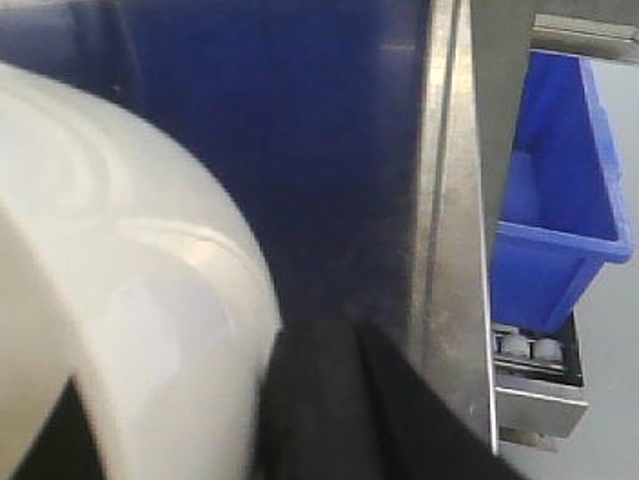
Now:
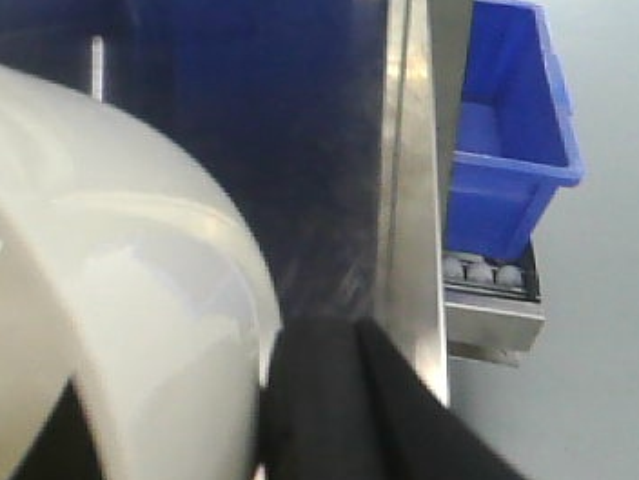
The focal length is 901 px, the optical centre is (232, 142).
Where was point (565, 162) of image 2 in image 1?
[614, 236]
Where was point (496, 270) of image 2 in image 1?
[533, 343]
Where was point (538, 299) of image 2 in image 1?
[580, 381]
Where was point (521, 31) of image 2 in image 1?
[563, 80]
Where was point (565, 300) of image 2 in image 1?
[605, 371]
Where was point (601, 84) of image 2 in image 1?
out of view
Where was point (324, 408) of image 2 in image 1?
on the gripper
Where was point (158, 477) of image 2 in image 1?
on the gripper
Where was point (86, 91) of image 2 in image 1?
hidden
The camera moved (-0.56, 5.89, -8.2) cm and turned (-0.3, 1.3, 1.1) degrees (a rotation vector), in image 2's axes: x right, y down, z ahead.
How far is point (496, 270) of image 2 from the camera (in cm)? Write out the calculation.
In image 1: (533, 343)
Lens distortion: small
Corrected for the turn = (533, 343) rotated by (0.3, -1.3, -1.1) degrees = (514, 331)
Disparity in y = 331 - 270 = 61 px
Pixels from centre = 331 - 142 = 189 px
Depth = (focal length * move down - pixels from centre * move ahead) / disparity = (901 * 5.89 - 189 * (-8.2)) / 61 = (5306.89 - (-1549.8)) / 61 = 6856.69 / 61 = 112.4 cm
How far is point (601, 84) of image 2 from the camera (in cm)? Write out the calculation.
In image 1: out of view, so can't triangulate
Depth: about 165.5 cm
